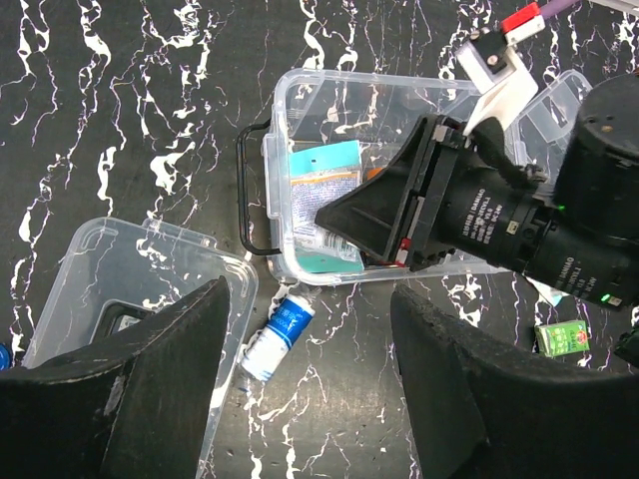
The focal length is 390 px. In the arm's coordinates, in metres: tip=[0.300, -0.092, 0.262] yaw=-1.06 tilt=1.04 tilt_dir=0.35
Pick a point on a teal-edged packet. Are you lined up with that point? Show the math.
Teal-edged packet: at (337, 155)
Going straight down, the gripper lands at: (244, 297)
Error right in the image ≈ 0.068 m
Error up in the image ≈ 0.122 m
Image right, in the arm's axes = (cos(yaw), sin(yaw)) = (cos(-1.06), sin(-1.06)) = (0.489, -0.872)
Image up, in the arm's axes = (-sin(yaw), cos(yaw)) = (0.872, 0.489)
Move = error right × image right + error up × image up = 0.068 × (0.489, -0.872) + 0.122 × (0.872, 0.489) = (0.140, 0.000) m
Goal = tip + move = (0.300, -0.092) + (0.140, 0.000) = (0.440, -0.092) m
Length of the move = √(0.140² + 0.000²) = 0.140 m
Lined up (within 0.02 m)? 0.140 ≥ 0.02, so no
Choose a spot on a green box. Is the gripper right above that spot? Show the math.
Green box: at (564, 338)
Going straight down, the gripper lands at: (244, 297)
Error right in the image ≈ 0.360 m
Error up in the image ≈ -0.046 m
Image right, in the arm's axes = (cos(yaw), sin(yaw)) = (cos(-1.06), sin(-1.06)) = (0.489, -0.872)
Image up, in the arm's axes = (-sin(yaw), cos(yaw)) = (0.872, 0.489)
Move = error right × image right + error up × image up = 0.360 × (0.489, -0.872) + (-0.046) × (0.872, 0.489) = (0.136, -0.336) m
Goal = tip + move = (0.300, -0.092) + (0.136, -0.336) = (0.436, -0.428) m
Length of the move = √(0.136² + (-0.336)²) = 0.362 m
Lined up (within 0.02 m)? 0.362 ≥ 0.02, so no
